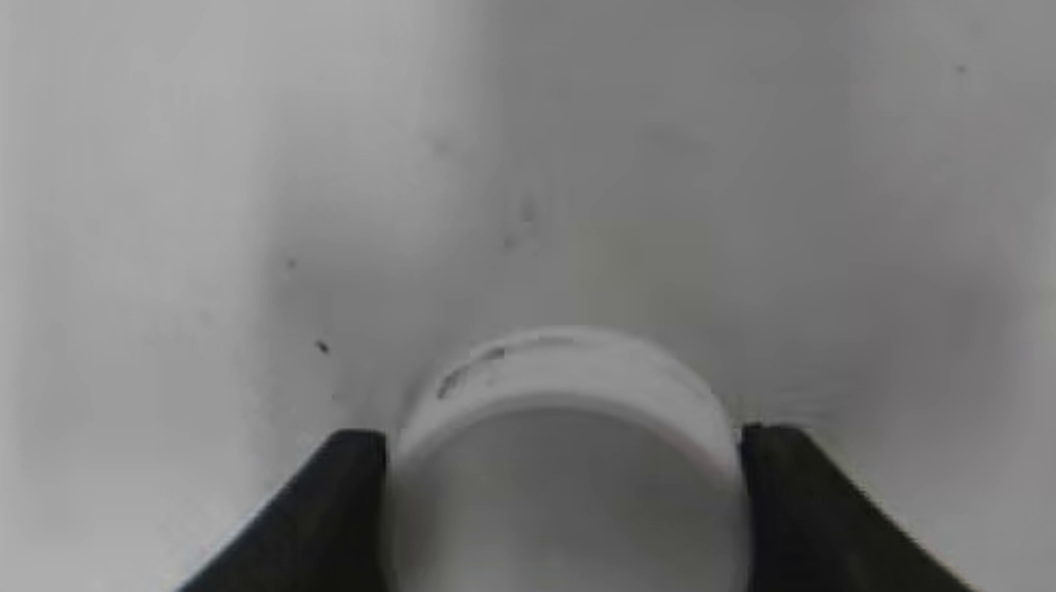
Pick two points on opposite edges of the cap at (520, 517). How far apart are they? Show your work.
Actual size ≈ 3.6 cm
Endpoints: (384, 517), (746, 517)
Size in pixels = 746 - 384 = 362 px
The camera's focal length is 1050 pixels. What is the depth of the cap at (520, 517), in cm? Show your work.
Distance = focal length · actual size / size in pixels = 1050 · 3.6 / 362 = 10.4 cm
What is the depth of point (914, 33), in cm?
11.4
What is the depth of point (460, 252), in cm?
12.0
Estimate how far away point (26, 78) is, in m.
0.118
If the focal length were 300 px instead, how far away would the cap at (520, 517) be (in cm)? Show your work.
Distance = focal length · actual size / size in pixels = 300 · 3.6 / 362 = 3.0 cm
